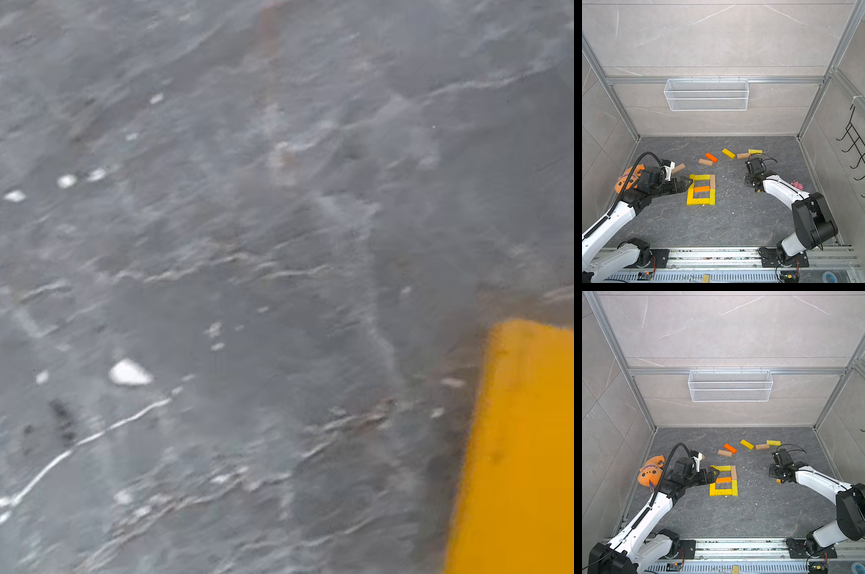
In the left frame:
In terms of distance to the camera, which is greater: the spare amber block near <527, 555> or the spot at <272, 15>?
The spot at <272, 15>.

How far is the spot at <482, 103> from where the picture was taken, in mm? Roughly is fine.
Around 169 mm.

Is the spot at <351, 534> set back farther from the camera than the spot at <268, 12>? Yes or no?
No.

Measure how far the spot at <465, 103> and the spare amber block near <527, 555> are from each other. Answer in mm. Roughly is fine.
Around 97 mm.

